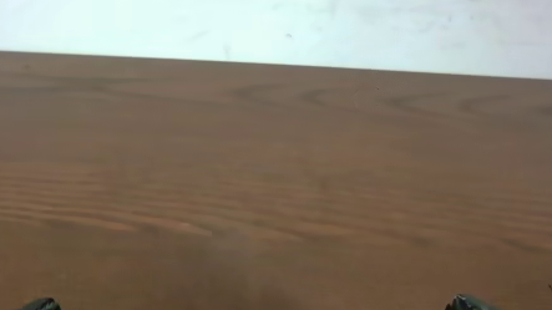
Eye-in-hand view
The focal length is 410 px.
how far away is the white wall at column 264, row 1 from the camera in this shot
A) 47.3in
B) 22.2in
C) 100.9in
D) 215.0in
B
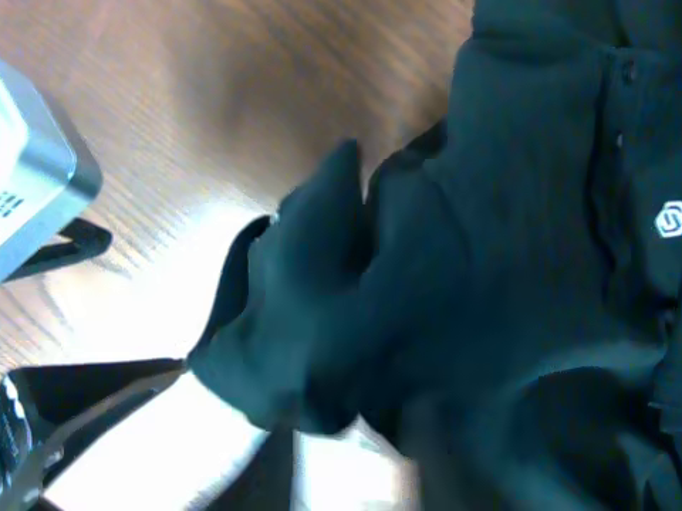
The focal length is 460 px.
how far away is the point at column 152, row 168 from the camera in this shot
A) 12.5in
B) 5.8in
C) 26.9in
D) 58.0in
A
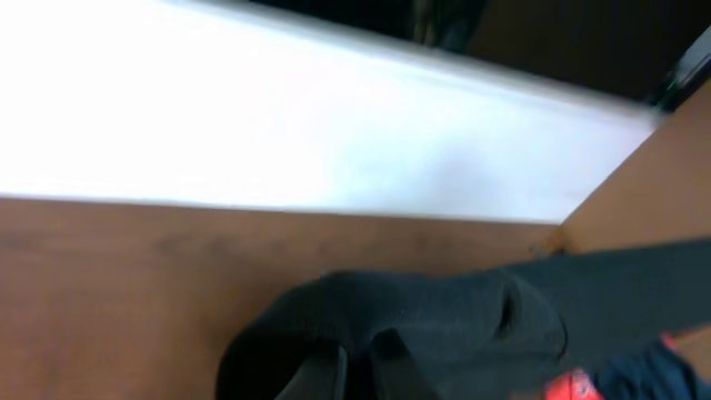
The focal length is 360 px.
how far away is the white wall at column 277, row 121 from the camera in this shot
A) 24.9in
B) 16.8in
A
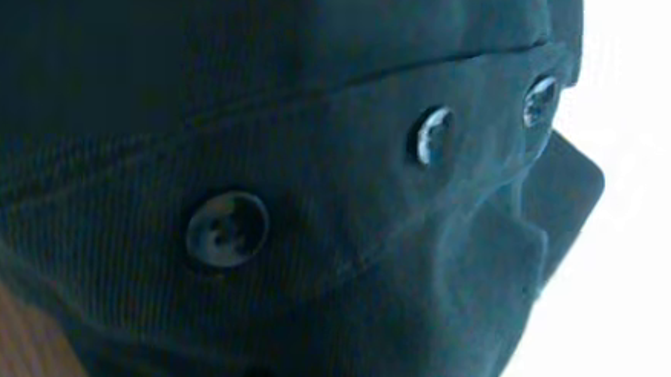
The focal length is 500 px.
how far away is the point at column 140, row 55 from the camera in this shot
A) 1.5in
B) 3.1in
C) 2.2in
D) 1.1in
B
